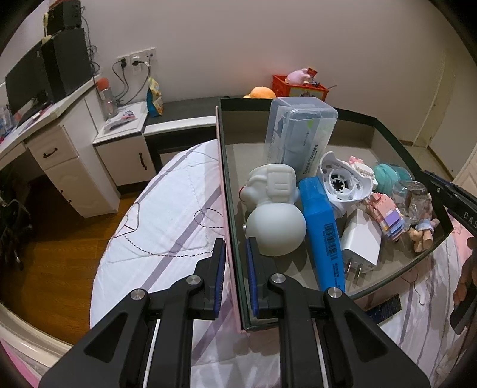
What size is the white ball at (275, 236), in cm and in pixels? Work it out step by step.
Physical span ≈ 3.9 cm
Opposite edges: (275, 202), (275, 256)
Span in the image = 256 − 202 = 54 px
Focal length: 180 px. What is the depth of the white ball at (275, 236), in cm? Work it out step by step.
Depth = focal length × physical span / span in the image = 180 × 3.9 / 54 = 13.0 cm
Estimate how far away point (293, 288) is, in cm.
6.8
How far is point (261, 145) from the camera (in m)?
0.238
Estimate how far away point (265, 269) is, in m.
0.082
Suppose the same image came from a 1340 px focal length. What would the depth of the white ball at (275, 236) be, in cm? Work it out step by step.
Depth = focal length × physical span / span in the image = 1340 × 3.9 / 54 = 96.8 cm
